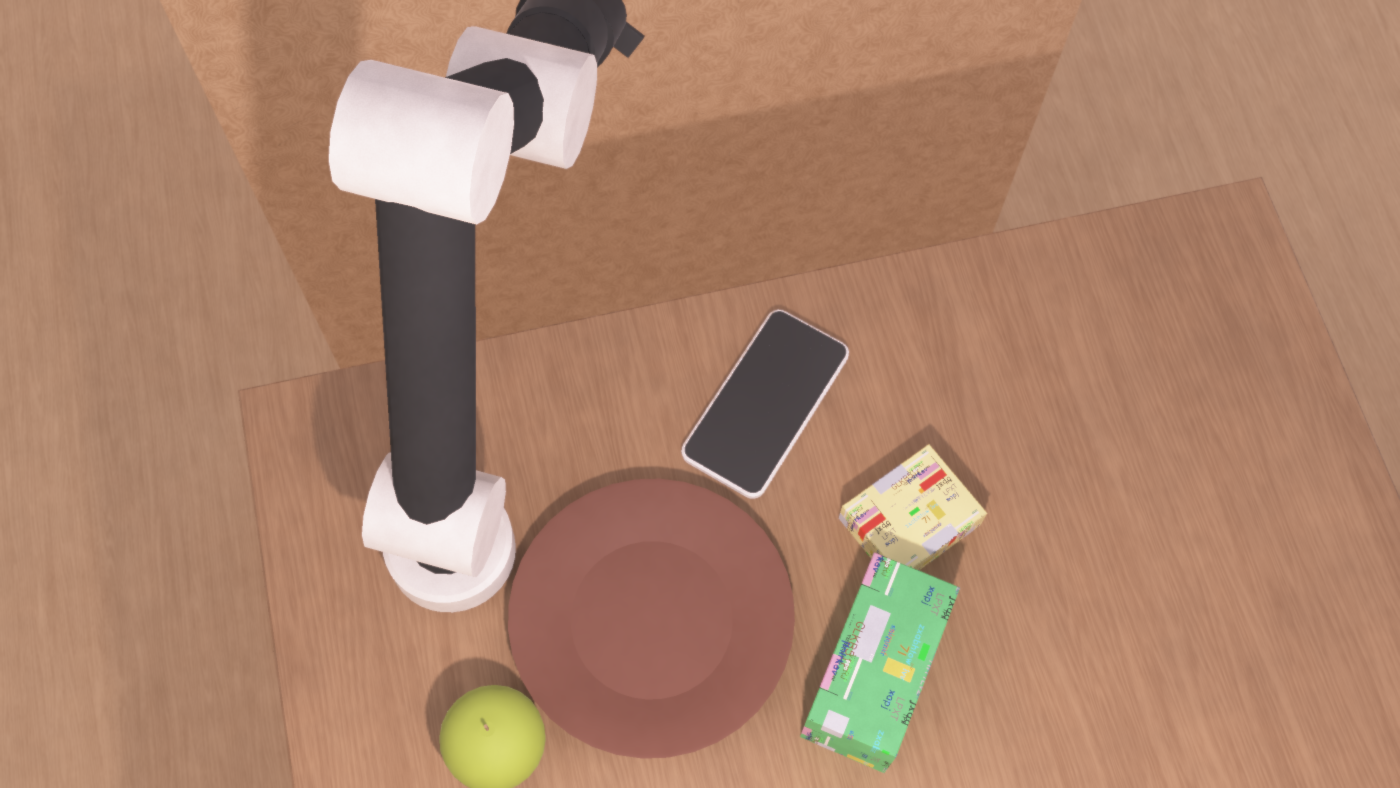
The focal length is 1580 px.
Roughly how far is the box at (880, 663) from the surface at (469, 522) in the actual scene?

299 mm.

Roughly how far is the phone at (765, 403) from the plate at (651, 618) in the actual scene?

192 mm.

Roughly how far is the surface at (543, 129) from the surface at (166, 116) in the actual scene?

1495 mm.

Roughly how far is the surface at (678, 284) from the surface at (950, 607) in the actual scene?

998 mm.

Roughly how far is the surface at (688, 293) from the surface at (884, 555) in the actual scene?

956 mm.

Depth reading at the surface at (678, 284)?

2045 mm.

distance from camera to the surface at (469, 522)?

1069 mm.

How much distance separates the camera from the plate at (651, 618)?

1172 mm.

